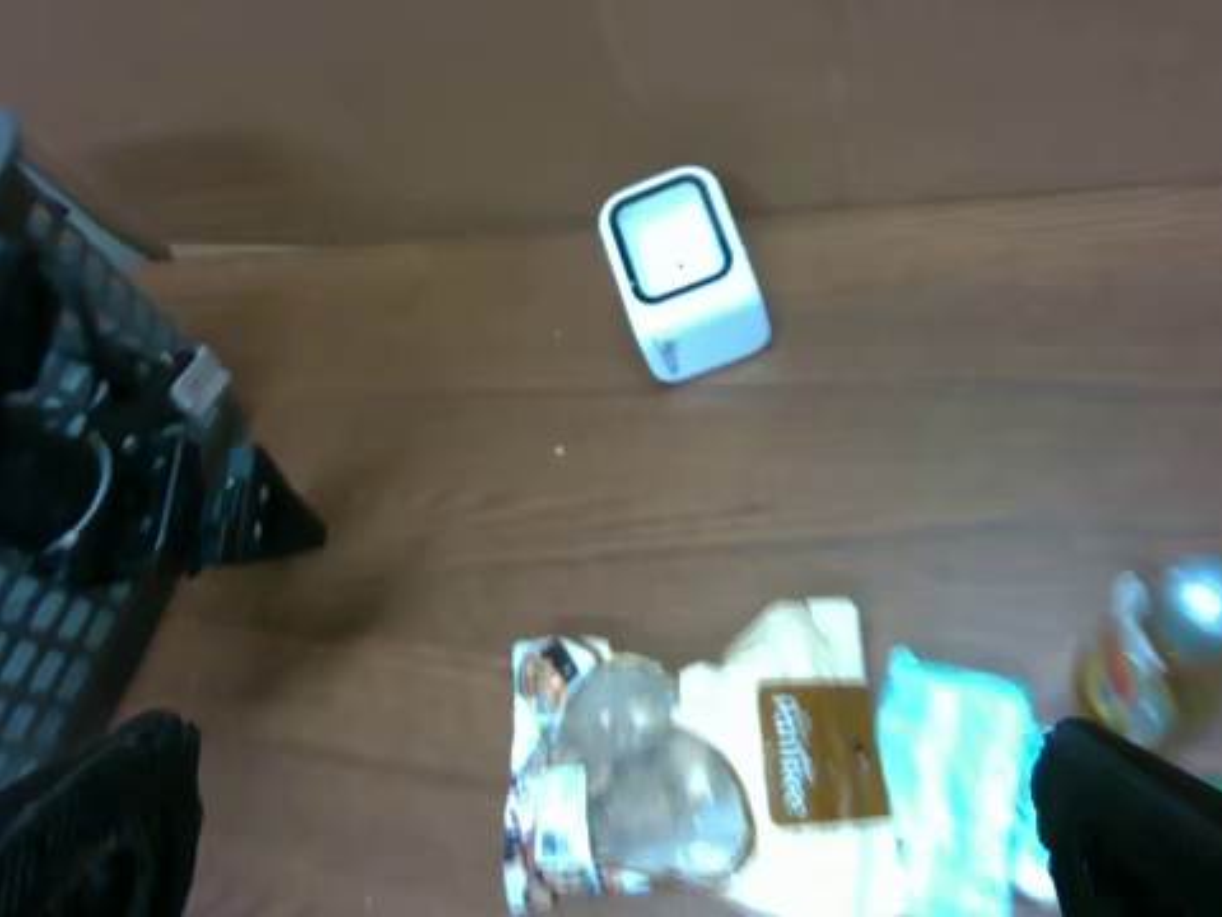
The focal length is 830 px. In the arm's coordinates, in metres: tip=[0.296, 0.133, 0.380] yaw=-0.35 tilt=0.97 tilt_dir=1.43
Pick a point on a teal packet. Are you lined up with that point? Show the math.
Teal packet: at (958, 729)
Going straight down, the gripper lands at: (853, 876)
Offset right in the image ≈ 0.059 m
Offset up in the image ≈ 0.065 m
Image right, in the arm's axes = (cos(yaw), sin(yaw)) = (cos(-0.35), sin(-0.35)) = (0.939, -0.343)
Image up, in the arm's axes = (-sin(yaw), cos(yaw)) = (0.343, 0.939)
Move = offset right × image right + offset up × image up = 0.059 × (0.939, -0.343) + 0.065 × (0.343, 0.939) = (0.078, 0.041) m
New position = tip + move = (0.296, 0.133) + (0.078, 0.041) = (0.374, 0.174) m
Distance to move = √(0.078² + 0.041²) = 0.088 m
Lined up (within 0.02 m)? 0.088 ≥ 0.02, so no
